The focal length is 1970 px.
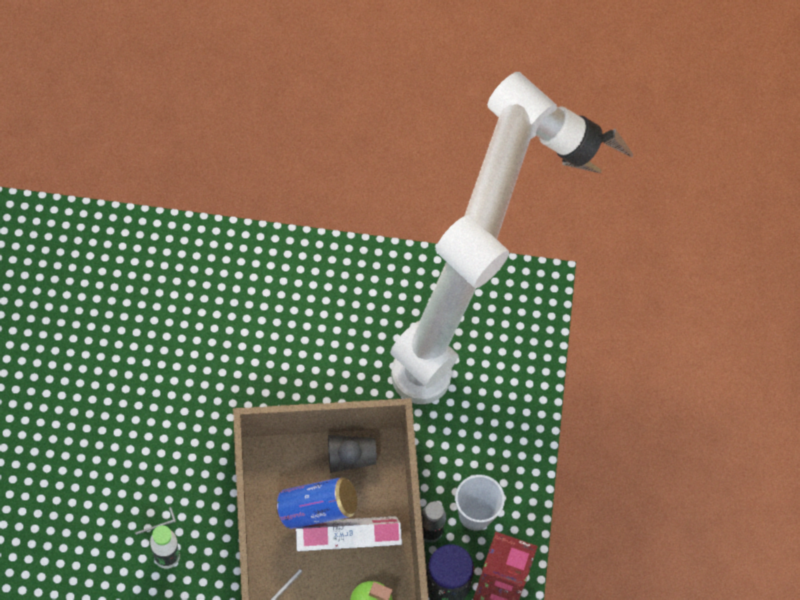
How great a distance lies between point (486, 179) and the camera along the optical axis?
10.436ft

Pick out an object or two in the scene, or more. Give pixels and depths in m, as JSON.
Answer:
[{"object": "box", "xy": [505, 569], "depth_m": 3.149}, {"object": "bottle", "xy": [433, 522], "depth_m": 3.269}]

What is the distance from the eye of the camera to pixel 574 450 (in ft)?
13.659

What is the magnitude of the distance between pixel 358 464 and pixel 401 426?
0.116 meters

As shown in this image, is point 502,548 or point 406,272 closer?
point 502,548

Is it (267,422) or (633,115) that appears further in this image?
(633,115)

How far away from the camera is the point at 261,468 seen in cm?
339.2

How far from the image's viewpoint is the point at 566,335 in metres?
3.518

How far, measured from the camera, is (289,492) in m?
3.264

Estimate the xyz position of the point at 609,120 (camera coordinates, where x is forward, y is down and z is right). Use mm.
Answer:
(4476, -407, 475)

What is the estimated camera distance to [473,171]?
4.410 metres

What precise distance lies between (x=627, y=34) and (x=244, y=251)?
4.586ft

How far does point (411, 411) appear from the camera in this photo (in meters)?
3.321

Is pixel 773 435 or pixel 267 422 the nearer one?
pixel 267 422

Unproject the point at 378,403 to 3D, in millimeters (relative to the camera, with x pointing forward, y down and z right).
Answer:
(3324, 174, -36)

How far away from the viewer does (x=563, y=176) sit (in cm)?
441.5

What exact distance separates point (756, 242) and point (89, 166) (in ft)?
4.876

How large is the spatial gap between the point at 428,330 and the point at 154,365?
0.517 meters
